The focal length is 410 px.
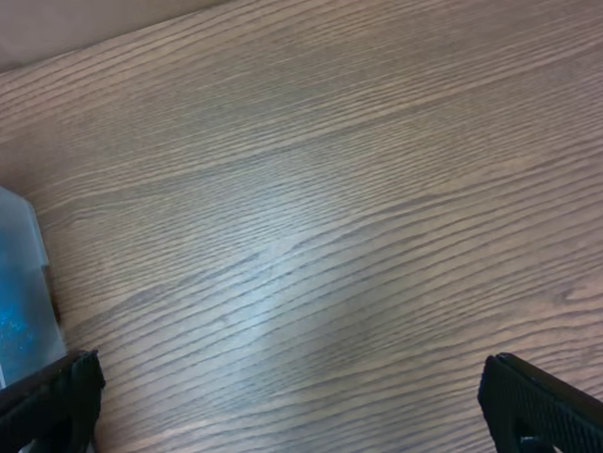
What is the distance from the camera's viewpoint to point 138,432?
1.116 ft

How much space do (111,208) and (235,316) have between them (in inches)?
6.06

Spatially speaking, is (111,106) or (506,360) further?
(111,106)

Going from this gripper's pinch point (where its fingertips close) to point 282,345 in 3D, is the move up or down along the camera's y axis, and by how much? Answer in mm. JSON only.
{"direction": "down", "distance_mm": 68}

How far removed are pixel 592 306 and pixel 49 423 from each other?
414 mm

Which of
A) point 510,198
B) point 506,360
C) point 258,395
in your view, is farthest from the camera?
point 510,198

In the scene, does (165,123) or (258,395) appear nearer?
(258,395)

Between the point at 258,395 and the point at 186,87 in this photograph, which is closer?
the point at 258,395

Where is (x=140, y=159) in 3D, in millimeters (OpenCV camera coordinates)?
(-154, -64, 382)

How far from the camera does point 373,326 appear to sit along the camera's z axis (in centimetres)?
35.6

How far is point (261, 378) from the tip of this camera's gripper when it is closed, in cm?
27.2

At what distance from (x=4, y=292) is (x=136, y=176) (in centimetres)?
14.3

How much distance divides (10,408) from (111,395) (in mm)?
325

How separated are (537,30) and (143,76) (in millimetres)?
392

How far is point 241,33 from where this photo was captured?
0.41 metres

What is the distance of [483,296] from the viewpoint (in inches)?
14.18

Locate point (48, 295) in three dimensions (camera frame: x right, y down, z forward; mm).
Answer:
(-227, 61, 357)

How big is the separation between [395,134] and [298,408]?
26.1 cm

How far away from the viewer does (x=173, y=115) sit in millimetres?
390

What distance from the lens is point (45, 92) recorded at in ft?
1.29

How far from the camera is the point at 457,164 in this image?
381 millimetres

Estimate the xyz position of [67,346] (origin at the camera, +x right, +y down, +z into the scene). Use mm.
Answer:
(-207, 106, 353)

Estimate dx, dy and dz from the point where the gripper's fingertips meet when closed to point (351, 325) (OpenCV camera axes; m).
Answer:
(0.046, 0.051, 0.261)

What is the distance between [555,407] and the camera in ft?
0.23

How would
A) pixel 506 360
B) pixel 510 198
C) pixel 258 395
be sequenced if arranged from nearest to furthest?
pixel 506 360
pixel 258 395
pixel 510 198

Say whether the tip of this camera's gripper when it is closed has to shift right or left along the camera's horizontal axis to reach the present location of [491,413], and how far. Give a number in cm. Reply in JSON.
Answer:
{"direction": "right", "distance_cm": 4.6}

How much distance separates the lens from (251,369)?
1.146 ft
